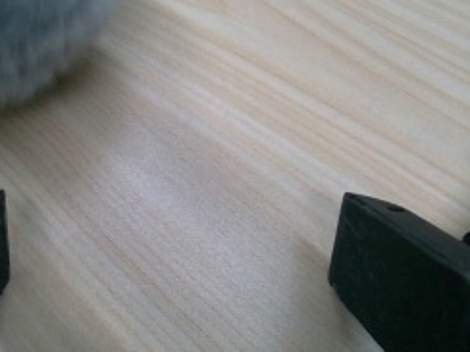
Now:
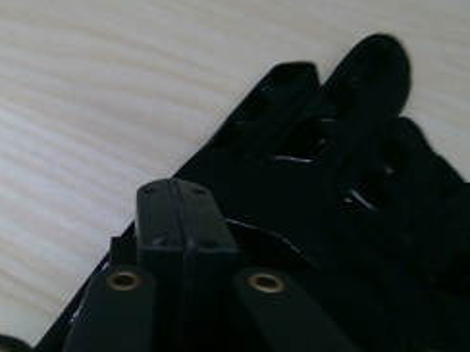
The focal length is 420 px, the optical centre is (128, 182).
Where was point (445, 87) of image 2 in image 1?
out of view
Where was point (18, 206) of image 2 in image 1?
out of view
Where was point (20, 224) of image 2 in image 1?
out of view
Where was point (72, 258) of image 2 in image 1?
out of view
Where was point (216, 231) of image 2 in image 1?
on the gripper
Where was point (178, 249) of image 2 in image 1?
on the gripper
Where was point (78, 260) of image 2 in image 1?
out of view
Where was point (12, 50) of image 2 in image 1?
out of view
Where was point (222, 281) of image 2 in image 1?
on the gripper
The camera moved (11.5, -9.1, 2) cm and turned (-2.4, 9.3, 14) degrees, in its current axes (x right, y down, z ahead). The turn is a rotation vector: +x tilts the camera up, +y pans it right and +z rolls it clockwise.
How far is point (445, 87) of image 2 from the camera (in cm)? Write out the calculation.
Same point in image 1: out of view, so can't triangulate
Estimated depth ~ 16.3 cm
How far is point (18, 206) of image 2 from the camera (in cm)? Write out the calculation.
Same point in image 1: out of view, so can't triangulate
Estimated depth ~ 13.8 cm
